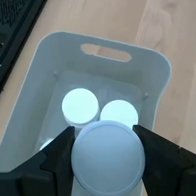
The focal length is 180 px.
In this picture, how far from the camera is the pill bottle at (108, 153)? (in centimetres) Round it.
about 9 cm

Give the depth of the spot at pixel (171, 8) relative to the camera. (in centimetres) Round it.
about 31 cm

Need the closer of the spot at pixel (138, 133) and the spot at pixel (193, 57) to the camera.
the spot at pixel (138, 133)

how far away is the spot at pixel (13, 103) from the camera in this shot
(in centimetres) Round it.
about 26 cm

What is the direct line distance between the spot at pixel (138, 133) and the spot at pixel (113, 9)? (in centimetres) Round it.
about 27 cm

